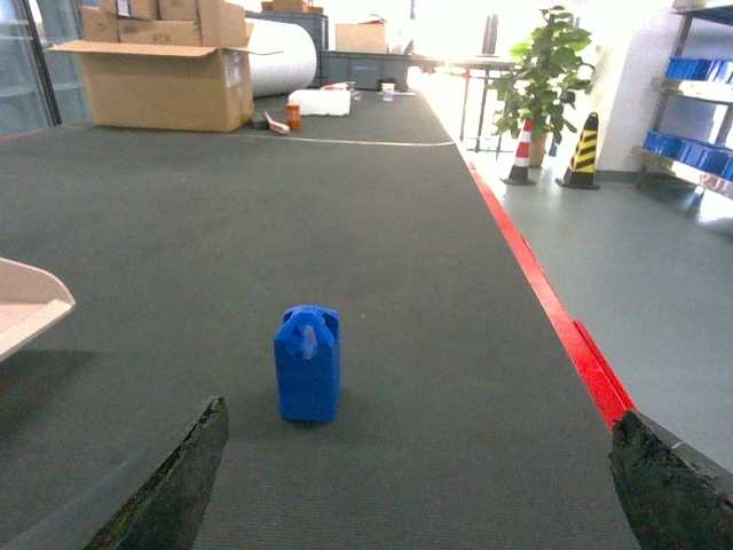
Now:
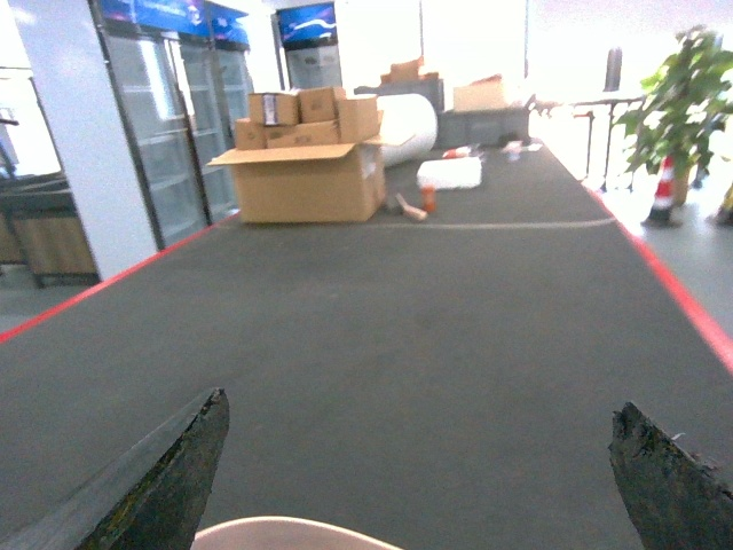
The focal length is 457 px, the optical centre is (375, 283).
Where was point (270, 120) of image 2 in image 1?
[124, 12]
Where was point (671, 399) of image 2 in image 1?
[451, 246]
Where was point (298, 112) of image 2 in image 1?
[156, 7]
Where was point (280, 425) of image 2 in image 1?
[106, 260]
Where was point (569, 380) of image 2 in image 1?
[377, 235]
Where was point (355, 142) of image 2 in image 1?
[218, 46]
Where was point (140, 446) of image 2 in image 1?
on the gripper
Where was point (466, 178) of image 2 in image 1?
[335, 106]
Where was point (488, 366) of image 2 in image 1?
[312, 226]
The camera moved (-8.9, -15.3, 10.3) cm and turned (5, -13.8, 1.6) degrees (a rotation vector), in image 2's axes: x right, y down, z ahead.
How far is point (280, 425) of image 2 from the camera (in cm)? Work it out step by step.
In image 1: (106, 260)
Lens distortion: small
With the camera's turn undone = (106, 260) rotated by (-5, 13.8, -1.6) degrees = (238, 306)
Parallax in y = 306 - 425 = -119 px
Pixels from centre = 306 - 283 = 23 px
Depth = (focal length * move down - pixels from centre * move ahead) / parallax = (457 * (-15.3) - 23 * 10.3) / (-119) = (-6992.1 - 236.9) / (-119) = -7229 / (-119) = 60.7 cm
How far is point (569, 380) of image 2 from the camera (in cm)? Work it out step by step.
In image 1: (377, 235)
Lens distortion: small
With the camera's turn undone = (377, 235) rotated by (-5, 13.8, -1.6) degrees = (488, 273)
Parallax in y = 273 - 380 = -107 px
Pixels from centre = 273 - 283 = -10 px
Depth = (focal length * move down - pixels from centre * move ahead) / parallax = (457 * (-15.3) - (-10) * 10.3) / (-107) = (-6992.1 - (-103)) / (-107) = -6889.1 / (-107) = 64.4 cm
